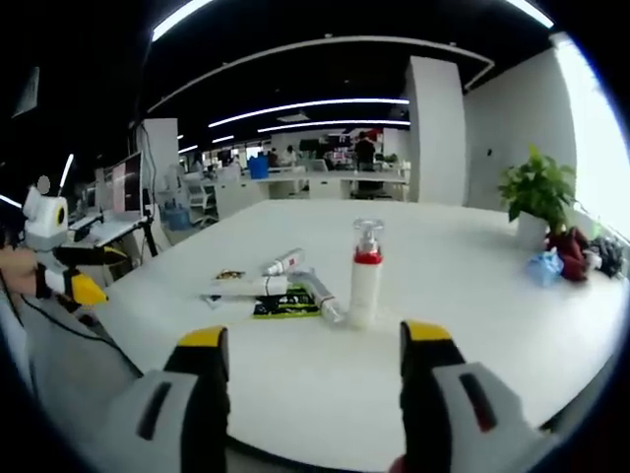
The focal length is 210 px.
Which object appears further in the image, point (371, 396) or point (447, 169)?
point (447, 169)

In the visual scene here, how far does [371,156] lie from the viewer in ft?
12.721

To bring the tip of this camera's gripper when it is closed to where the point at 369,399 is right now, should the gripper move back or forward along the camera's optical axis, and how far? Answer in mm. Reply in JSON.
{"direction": "forward", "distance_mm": 49}

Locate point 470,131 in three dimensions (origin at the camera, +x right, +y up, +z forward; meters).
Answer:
(2.658, 1.756, 2.391)

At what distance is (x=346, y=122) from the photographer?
525.2cm

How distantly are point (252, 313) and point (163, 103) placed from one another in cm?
502.5

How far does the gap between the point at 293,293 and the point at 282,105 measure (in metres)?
5.207

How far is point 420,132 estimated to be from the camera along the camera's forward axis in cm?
212.5

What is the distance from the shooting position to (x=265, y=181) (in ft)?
9.193

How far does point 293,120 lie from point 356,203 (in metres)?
5.307

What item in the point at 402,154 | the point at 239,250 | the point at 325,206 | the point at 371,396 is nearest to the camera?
the point at 371,396

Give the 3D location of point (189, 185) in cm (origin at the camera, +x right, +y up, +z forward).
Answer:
(-225.9, 90.7, 321.2)

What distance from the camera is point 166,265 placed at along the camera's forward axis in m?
0.510

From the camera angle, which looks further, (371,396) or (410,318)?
(410,318)

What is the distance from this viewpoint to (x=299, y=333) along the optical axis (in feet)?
0.962

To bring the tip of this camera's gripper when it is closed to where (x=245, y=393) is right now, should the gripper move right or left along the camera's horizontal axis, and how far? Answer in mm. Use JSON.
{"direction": "left", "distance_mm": 94}

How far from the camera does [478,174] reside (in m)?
2.321

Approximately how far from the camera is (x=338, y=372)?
220 millimetres

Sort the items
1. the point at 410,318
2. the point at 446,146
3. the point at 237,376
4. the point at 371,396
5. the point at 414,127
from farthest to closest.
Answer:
the point at 414,127, the point at 446,146, the point at 410,318, the point at 237,376, the point at 371,396

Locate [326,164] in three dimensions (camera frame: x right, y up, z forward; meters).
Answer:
(0.243, 1.300, 3.603)

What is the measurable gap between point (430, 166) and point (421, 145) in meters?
0.293

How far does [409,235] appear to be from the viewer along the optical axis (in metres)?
0.637

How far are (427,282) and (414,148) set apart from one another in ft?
8.849

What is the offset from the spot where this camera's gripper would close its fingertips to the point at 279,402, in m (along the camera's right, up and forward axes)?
(-0.051, -0.141, 0.053)

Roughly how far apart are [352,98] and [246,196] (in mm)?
3437

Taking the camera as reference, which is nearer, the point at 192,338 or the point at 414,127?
the point at 192,338

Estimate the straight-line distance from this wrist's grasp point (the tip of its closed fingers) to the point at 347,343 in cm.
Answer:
17.8
